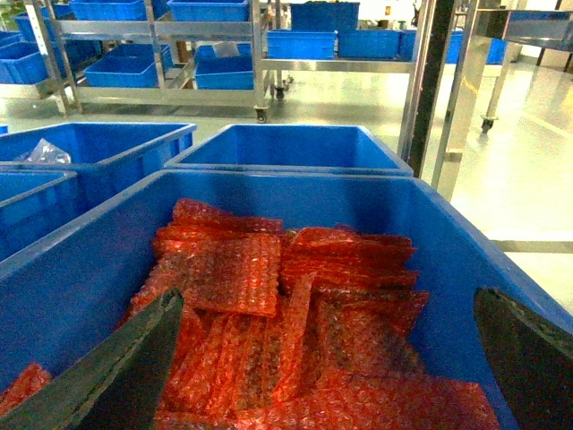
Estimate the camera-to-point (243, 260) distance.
I'd estimate 376 mm.
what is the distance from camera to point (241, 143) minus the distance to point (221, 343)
Point (241, 143) is 623 mm farther back.
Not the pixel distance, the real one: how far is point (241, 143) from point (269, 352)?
My estimate is 698 mm.
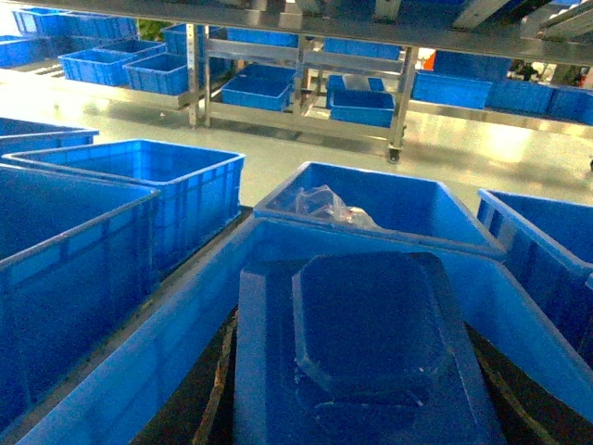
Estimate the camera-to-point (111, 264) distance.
I'd estimate 468 mm.
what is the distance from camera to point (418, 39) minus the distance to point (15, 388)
Point (418, 39) is 369 mm farther back.
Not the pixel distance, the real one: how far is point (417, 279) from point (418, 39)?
My estimate is 765 mm.
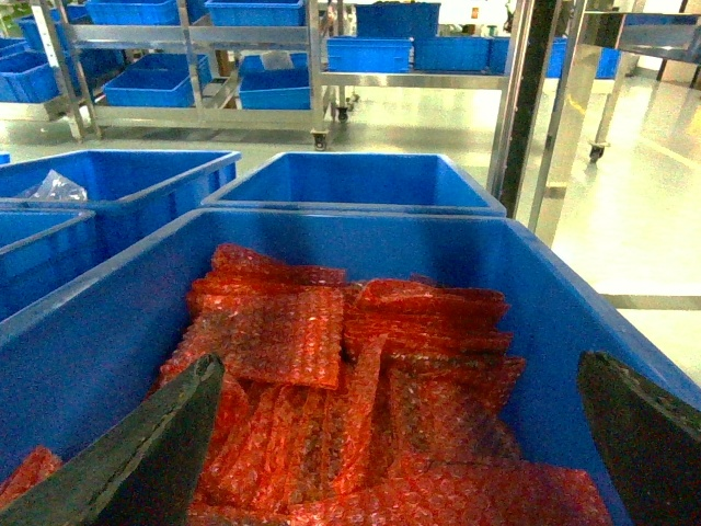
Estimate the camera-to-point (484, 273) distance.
I'd estimate 476 mm.
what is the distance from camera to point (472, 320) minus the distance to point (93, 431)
Point (472, 320) is 115 mm farther back.
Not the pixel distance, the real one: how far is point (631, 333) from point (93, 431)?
My estimate is 331 mm.
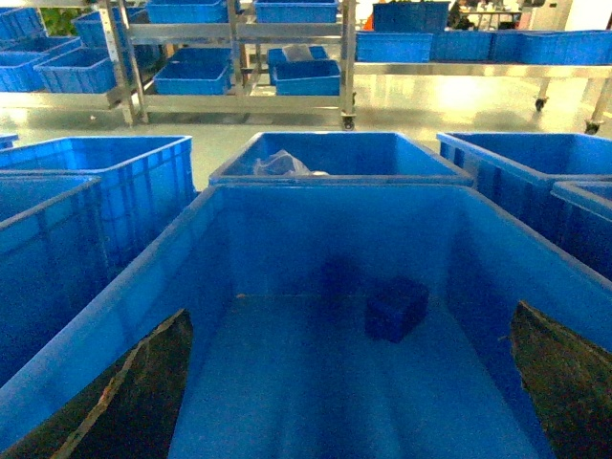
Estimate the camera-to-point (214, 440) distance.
I'd estimate 328 mm.
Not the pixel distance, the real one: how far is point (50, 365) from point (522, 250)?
My estimate is 345 mm.
